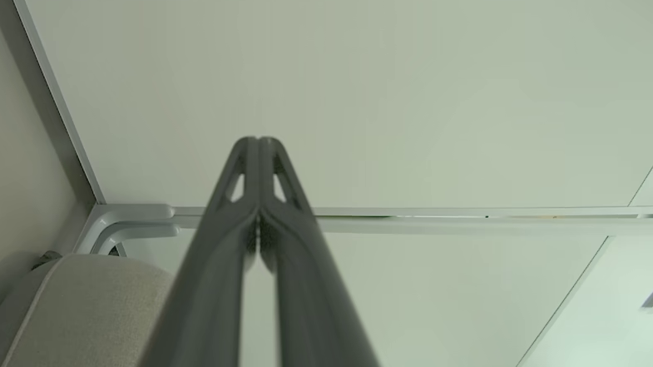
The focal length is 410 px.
[request] Less than 40 centimetres from the camera: is that where the surface at (x=116, y=230) is? Return a boolean.
[reply] False
[request] Identify whichever of the surface at (x=401, y=3) and the surface at (x=617, y=358) lies farther from the camera.
[reply] The surface at (x=617, y=358).
[request] Depth reading at the surface at (x=190, y=36)? A rough figure will do. Don't use digits.
[reply] Sixty centimetres.
[request] How far does the surface at (x=328, y=47) lie from the point of view of this shot? A rough figure will do. Don't use digits.
[reply] Sixty-four centimetres.
[request] Find the distance between the surface at (x=75, y=197) and the camera. A rough figure will do. Don't use digits.
[reply] Eighty-five centimetres.
[request] Where along the depth axis is the surface at (x=557, y=195), counting from the camera? A rough figure will do. Don't use digits.
[reply] Eighty-nine centimetres.
[request] Next, the distance between the surface at (x=328, y=47) and the surface at (x=401, y=3). A rough figure will do. Don't use digits.
[reply] Twelve centimetres.
